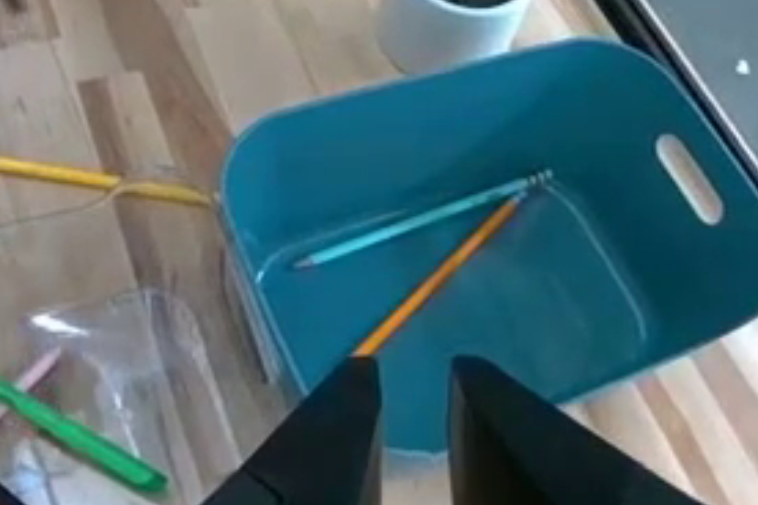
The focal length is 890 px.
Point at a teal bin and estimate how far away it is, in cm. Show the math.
Position in the image: (613, 278)
Endpoints: (437, 74), (566, 401)
Span in the image = sqrt((566 - 437)**2 + (401 - 74)**2) = 352 px
Real span ~ 21.0 cm
Distance = focal length * real span / span in the image = 890 * 21.0 / 352 = 53.1 cm
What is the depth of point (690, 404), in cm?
54.5
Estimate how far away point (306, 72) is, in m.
0.627
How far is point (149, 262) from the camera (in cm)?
53.3
